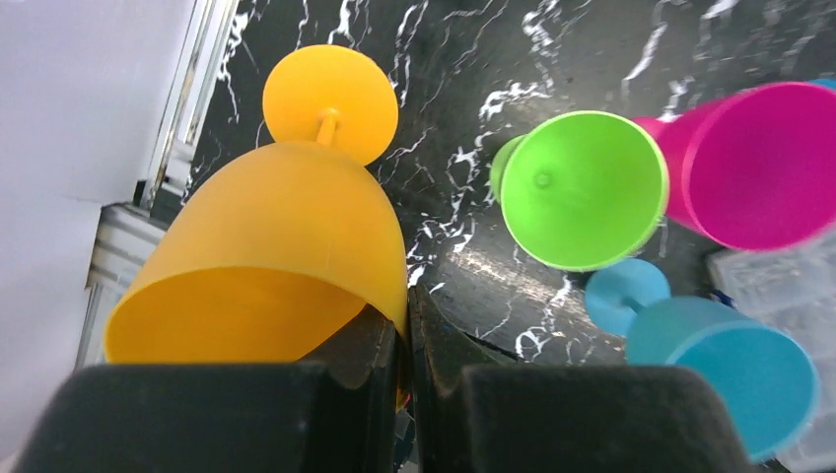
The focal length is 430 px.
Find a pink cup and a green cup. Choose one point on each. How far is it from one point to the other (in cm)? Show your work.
Pink cup: pixel (747, 147), depth ≈ 24.7 cm
Green cup: pixel (579, 172), depth ≈ 24.3 cm
Offset across the image ≈ 10.2 cm
Depth offset = 24.7 - 24.3 = 0.4 cm
Total distance = sqrt(offset across the image^2 + depth offset^2) = sqrt(10.2^2 + 0.4^2) = 10.2 cm
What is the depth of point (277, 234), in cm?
9.8
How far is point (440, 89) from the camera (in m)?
0.38
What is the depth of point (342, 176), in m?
0.13
